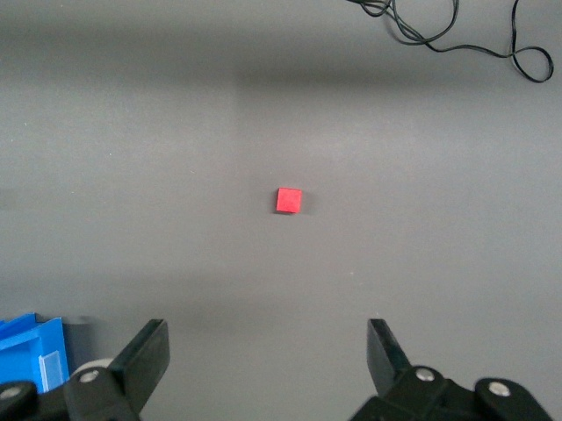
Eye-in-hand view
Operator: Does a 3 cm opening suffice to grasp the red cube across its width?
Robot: No
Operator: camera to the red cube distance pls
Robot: 54.5 cm
